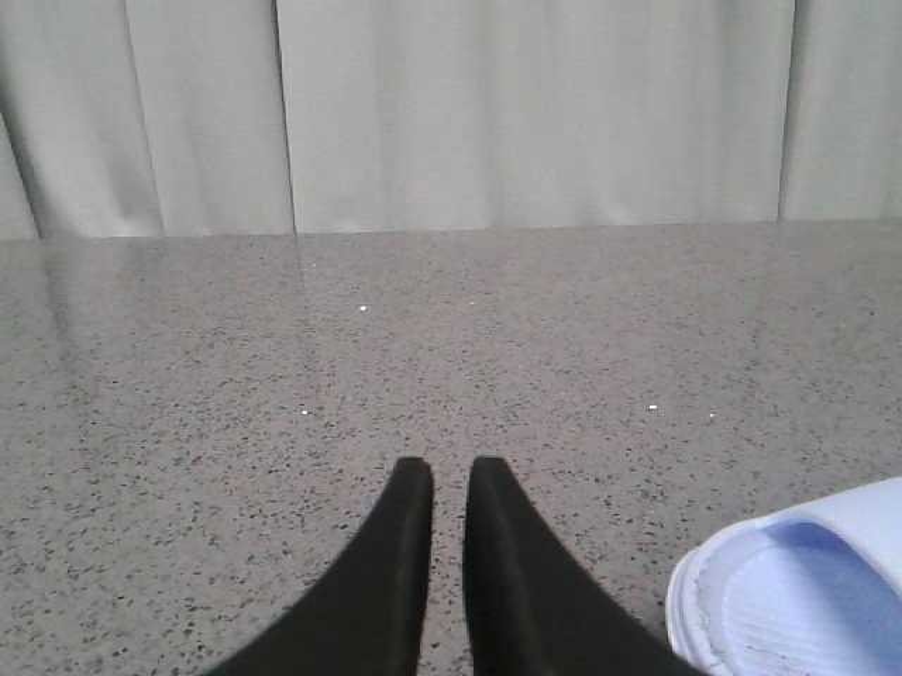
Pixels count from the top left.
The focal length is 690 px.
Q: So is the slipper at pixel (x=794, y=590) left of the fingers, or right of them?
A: right
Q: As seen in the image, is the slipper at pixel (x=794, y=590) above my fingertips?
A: Nope.
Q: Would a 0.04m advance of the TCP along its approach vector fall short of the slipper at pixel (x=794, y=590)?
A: Yep.
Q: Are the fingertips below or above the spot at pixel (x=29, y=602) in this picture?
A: Above.
